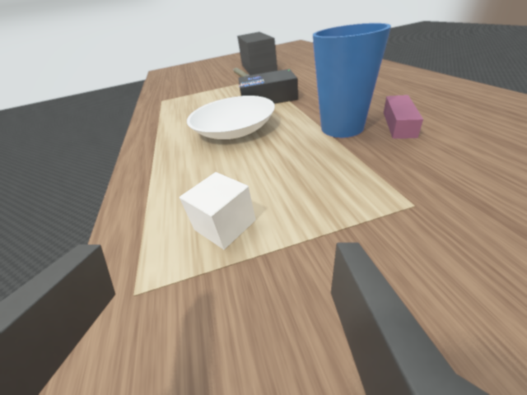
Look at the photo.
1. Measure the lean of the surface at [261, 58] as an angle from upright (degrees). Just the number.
0
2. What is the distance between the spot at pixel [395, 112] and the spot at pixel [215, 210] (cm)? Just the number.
22.9
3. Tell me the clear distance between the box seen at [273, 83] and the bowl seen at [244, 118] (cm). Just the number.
1.3
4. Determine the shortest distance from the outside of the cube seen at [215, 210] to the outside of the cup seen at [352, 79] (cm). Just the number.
14.6
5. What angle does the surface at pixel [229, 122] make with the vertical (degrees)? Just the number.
88
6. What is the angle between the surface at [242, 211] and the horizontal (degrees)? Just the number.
90
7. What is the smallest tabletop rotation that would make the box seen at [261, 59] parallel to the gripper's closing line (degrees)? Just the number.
77
